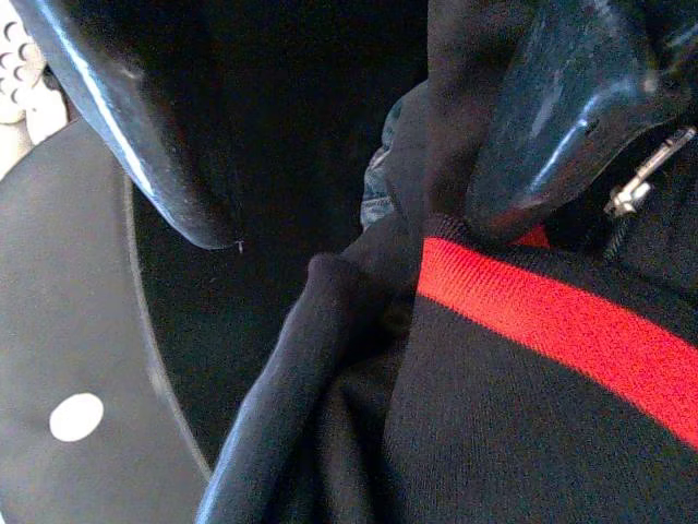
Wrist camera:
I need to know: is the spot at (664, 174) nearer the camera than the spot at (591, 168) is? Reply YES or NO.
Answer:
NO
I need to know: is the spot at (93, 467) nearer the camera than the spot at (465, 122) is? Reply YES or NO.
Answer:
NO
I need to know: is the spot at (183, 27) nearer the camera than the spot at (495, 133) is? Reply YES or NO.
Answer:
YES
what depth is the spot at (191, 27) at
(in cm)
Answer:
Its depth is about 6.6 cm.
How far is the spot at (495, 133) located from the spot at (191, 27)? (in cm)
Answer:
About 5.7 cm.
